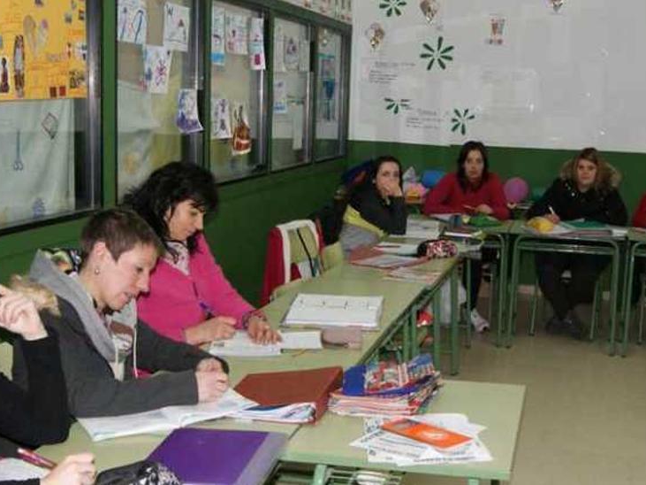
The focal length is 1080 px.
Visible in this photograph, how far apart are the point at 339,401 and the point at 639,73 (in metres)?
6.03

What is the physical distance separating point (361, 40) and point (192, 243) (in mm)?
4710

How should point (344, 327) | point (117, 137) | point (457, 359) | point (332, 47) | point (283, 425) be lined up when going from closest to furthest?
point (283, 425), point (344, 327), point (117, 137), point (457, 359), point (332, 47)

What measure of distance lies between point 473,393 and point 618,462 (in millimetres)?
1897

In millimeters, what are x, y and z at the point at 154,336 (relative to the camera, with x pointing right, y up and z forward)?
(-520, -290, 3359)

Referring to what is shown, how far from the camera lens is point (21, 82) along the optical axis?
12.5 feet

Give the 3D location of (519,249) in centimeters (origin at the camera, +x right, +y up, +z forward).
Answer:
(124, -4, 676)

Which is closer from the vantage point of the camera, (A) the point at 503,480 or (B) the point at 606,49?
(A) the point at 503,480

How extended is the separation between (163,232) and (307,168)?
3.75 metres

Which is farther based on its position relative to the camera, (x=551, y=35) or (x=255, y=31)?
(x=551, y=35)

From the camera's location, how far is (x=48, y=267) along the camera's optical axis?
278 centimetres

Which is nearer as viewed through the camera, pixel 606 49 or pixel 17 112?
pixel 17 112

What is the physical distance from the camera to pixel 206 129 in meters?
5.66

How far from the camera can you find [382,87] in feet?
28.3

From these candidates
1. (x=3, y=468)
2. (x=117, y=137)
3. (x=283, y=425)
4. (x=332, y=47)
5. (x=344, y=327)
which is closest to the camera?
(x=3, y=468)

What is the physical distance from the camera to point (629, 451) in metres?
4.80

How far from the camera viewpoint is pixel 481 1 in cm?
835

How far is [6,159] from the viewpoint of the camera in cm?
389

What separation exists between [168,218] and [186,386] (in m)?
1.22

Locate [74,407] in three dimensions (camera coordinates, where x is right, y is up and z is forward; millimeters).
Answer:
(-607, -403, 2673)

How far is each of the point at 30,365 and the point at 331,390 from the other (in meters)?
0.82

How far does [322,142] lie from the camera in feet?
26.8

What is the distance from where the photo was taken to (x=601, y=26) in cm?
817
